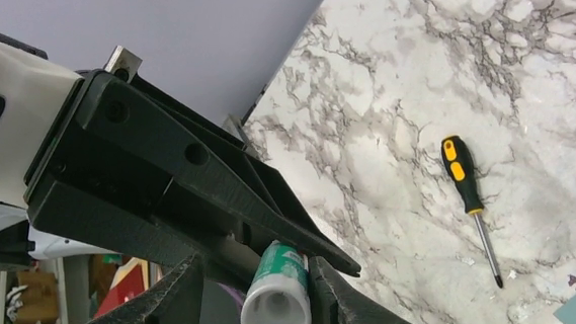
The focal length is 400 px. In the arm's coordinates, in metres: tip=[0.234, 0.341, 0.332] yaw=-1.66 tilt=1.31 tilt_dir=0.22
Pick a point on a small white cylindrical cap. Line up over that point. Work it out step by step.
Small white cylindrical cap: at (274, 315)
Going straight down, the gripper lands at: (268, 265)
Gap right in the image: about 0.015 m
Gap up in the image: about -0.020 m
Image right, in the arm's axes = (cos(yaw), sin(yaw)) = (cos(-1.66), sin(-1.66)) = (-0.089, -0.996)
Image up, in the arm's axes = (-sin(yaw), cos(yaw)) = (0.996, -0.089)
Move = gap right * image right + gap up * image up = 0.015 * (-0.089, -0.996) + (-0.020) * (0.996, -0.089) = (-0.021, -0.013) m
Target = tip + move = (0.234, 0.341) + (-0.021, -0.013) = (0.213, 0.328) m
Distance to move = sqrt((-0.021)^2 + (-0.013)^2) = 0.025 m
Already lined up (within 0.02 m)? 0.025 >= 0.02, so no
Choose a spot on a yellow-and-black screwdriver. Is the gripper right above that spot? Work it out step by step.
Yellow-and-black screwdriver: at (457, 158)
Going straight down, the gripper lands at: (268, 265)
Gap right in the image: about -0.034 m, ignoring height (the point only appears right of the landing spot because of the viewpoint)
Gap up in the image: about 0.140 m
Image right, in the arm's axes = (cos(yaw), sin(yaw)) = (cos(-1.66), sin(-1.66)) = (-0.089, -0.996)
Image up, in the arm's axes = (-sin(yaw), cos(yaw)) = (0.996, -0.089)
Move = gap right * image right + gap up * image up = -0.034 * (-0.089, -0.996) + 0.140 * (0.996, -0.089) = (0.142, 0.021) m
Target = tip + move = (0.234, 0.341) + (0.142, 0.021) = (0.376, 0.362) m
Distance to move = sqrt(0.142^2 + 0.021^2) = 0.144 m
Lined up (within 0.02 m)? 0.144 >= 0.02, so no
